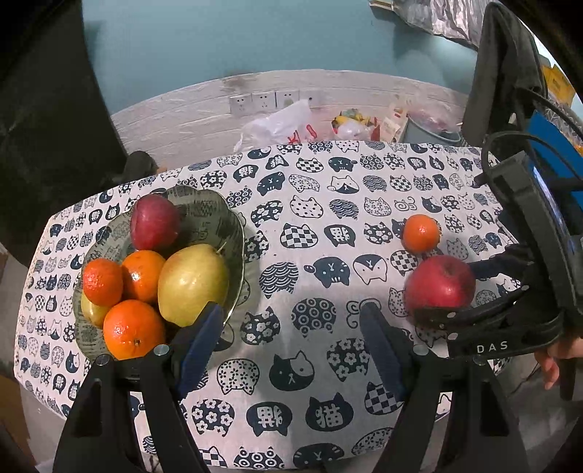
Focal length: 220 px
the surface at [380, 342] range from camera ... 8.4 centimeters.
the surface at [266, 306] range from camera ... 20.4 centimeters.
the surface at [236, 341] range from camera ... 19.4 centimeters.
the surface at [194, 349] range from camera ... 7.6 centimeters.
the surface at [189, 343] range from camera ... 7.6 centimeters.
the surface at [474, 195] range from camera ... 31.3 centimeters.
